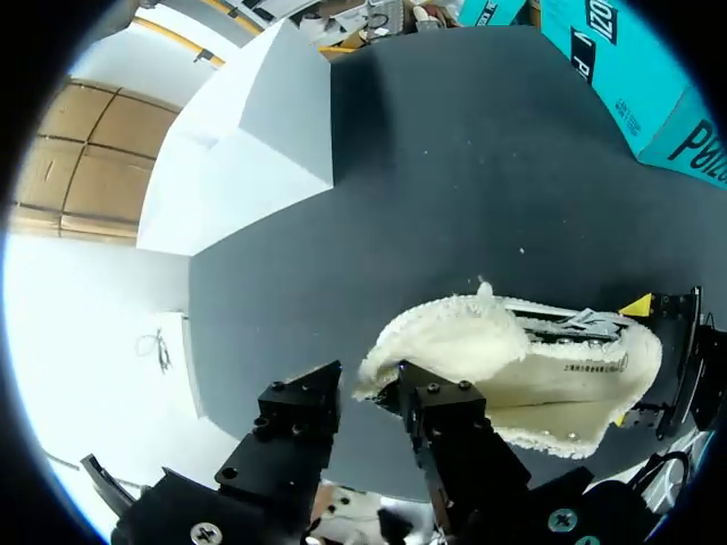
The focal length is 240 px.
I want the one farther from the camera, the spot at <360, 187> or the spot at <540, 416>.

spot at <360, 187>

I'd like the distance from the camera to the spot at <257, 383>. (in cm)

30.2

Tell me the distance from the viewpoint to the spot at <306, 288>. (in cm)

27.1

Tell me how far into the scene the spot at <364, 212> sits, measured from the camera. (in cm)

24.7

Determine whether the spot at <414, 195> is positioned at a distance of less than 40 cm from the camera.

Yes.

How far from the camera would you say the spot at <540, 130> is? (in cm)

16.9

